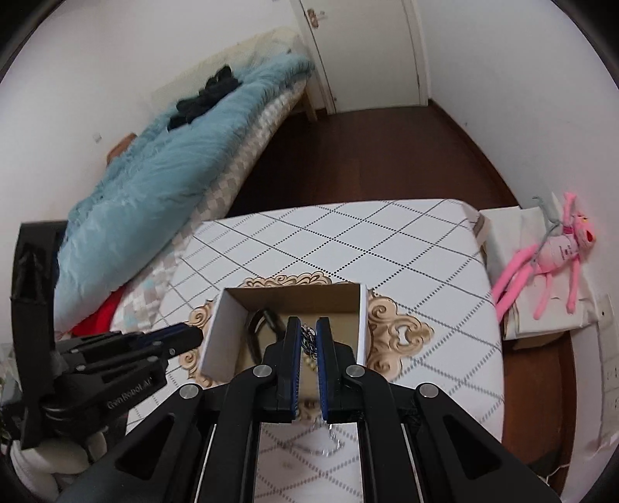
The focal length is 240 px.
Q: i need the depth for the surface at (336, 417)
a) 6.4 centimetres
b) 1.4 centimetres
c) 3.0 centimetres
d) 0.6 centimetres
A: a
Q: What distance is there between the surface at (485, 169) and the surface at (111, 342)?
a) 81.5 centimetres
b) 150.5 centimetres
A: b
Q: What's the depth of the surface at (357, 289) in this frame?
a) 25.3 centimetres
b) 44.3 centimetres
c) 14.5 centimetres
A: a
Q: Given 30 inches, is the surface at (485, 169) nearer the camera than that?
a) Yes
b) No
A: b
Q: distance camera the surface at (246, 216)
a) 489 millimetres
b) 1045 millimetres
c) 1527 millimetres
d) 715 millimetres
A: a
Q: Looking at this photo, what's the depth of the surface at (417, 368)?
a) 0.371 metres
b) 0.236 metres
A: b
